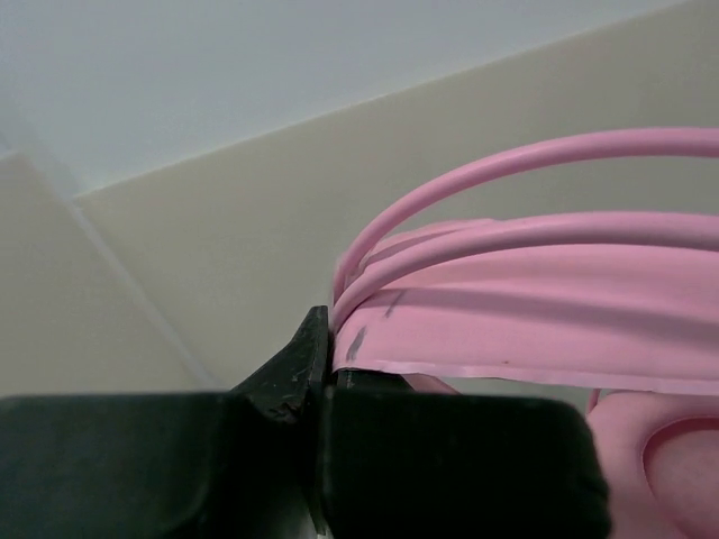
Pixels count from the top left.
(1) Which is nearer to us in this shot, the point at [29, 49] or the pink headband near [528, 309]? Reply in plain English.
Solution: Looks like the pink headband near [528, 309].
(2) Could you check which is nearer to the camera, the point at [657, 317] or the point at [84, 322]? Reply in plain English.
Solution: The point at [657, 317].
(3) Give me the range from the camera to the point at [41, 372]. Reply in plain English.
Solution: It's 57.8 centimeters away.
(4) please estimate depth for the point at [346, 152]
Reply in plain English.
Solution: Roughly 48.4 centimeters from the viewpoint.
